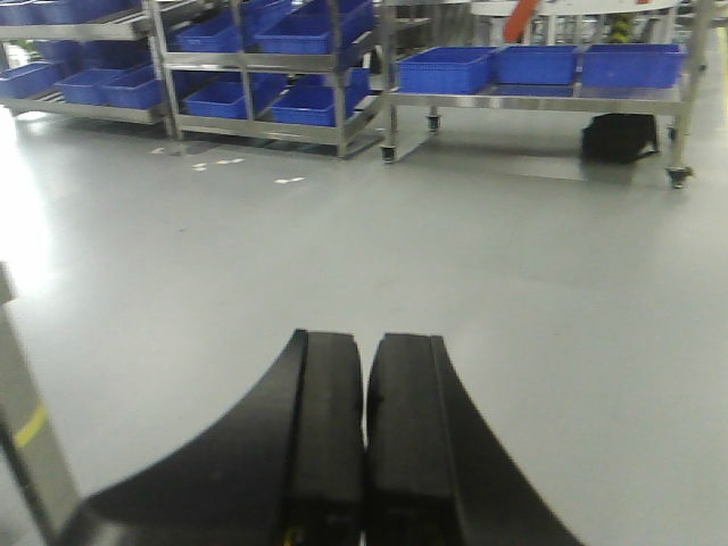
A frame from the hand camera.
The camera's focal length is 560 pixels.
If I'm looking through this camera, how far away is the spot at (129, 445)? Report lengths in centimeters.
Seen from the camera, the spot at (129, 445) lies at a depth of 131 centimetres.
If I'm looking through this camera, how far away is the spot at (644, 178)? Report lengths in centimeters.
Seen from the camera, the spot at (644, 178) lies at a depth of 253 centimetres.
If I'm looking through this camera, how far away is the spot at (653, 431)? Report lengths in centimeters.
Seen from the camera, the spot at (653, 431) lies at a depth of 126 centimetres.
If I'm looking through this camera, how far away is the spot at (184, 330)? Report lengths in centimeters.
Seen from the camera, the spot at (184, 330) lies at a depth of 172 centimetres.
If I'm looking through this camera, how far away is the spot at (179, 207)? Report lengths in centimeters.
Seen from the camera, the spot at (179, 207) lies at a depth of 259 centimetres.
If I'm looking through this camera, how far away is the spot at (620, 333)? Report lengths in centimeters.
Seen from the camera, the spot at (620, 333) lies at a depth of 157 centimetres.
